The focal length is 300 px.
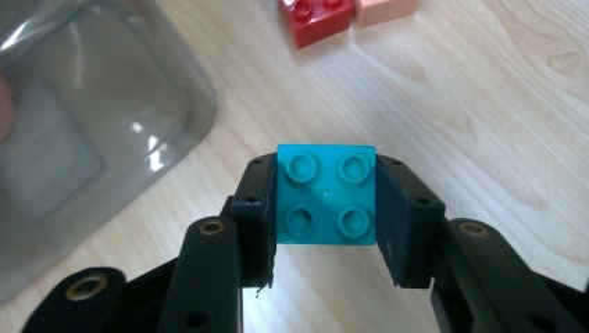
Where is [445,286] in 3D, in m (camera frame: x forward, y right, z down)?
(0.071, 0.036, 0.029)

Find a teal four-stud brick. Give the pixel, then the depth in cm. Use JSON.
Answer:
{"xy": [327, 203], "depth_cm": 10.5}

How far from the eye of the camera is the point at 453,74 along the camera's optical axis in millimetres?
158

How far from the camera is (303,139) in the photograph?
16.1 cm

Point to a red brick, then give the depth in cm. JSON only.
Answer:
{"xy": [314, 20], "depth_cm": 14.9}

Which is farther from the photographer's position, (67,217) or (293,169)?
(67,217)

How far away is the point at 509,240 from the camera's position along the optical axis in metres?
0.145

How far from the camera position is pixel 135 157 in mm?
167

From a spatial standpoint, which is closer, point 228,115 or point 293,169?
point 293,169

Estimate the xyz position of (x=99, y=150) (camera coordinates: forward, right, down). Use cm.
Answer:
(16.9, -11.0, -0.9)

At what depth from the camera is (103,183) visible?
16.7 centimetres

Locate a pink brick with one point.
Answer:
(385, 7)

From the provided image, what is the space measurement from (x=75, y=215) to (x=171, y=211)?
0.180ft

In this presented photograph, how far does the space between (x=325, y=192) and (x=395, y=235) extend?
0.096 ft

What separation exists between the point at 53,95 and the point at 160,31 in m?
0.073

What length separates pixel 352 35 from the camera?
165mm

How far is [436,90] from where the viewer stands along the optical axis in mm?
157

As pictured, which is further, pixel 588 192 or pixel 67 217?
pixel 67 217

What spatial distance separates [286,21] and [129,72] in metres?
0.095

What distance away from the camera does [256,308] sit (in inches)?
5.98
